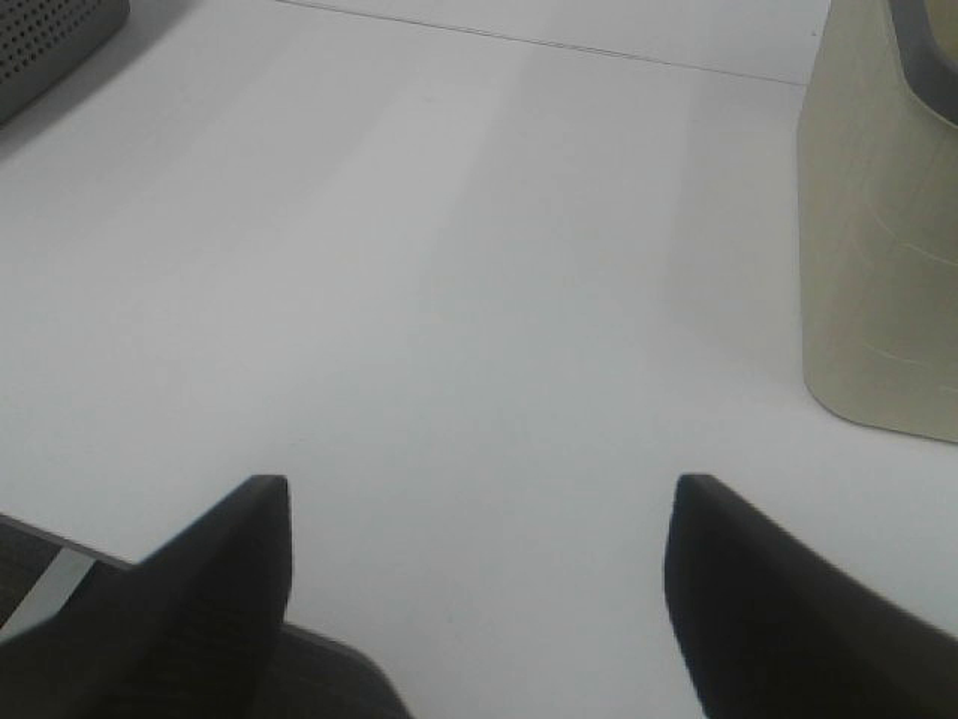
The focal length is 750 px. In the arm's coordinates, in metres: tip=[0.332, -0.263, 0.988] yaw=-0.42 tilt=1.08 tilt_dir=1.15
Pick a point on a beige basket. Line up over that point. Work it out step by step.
Beige basket: at (883, 255)
Going straight down, the gripper lands: below the image
Gap right in the image ≈ 0.192 m
Gap up in the image ≈ 0.196 m
Image right, in the arm's axes = (cos(yaw), sin(yaw)) = (cos(-0.42), sin(-0.42)) = (0.913, -0.408)
Image up, in the arm's axes = (-sin(yaw), cos(yaw)) = (0.408, 0.913)
Move = gap right × image right + gap up × image up = 0.192 × (0.913, -0.408) + 0.196 × (0.408, 0.913) = (0.255, 0.101) m
New position = tip + move = (0.332, -0.263) + (0.255, 0.101) = (0.587, -0.162) m
Length of the move = √(0.255² + 0.101²) = 0.274 m
Lined up already (within 0.02 m)? 0.274 ≥ 0.02, so no
